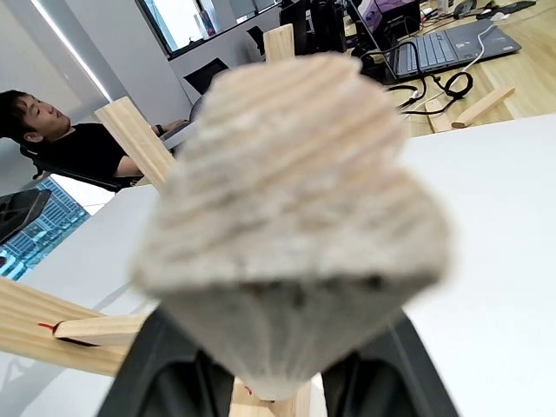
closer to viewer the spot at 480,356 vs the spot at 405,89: the spot at 480,356
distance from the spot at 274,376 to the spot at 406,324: 0.035 metres
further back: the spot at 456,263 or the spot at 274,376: the spot at 456,263
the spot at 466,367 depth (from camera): 0.192 metres
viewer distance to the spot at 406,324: 0.063 metres
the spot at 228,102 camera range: 0.056 metres
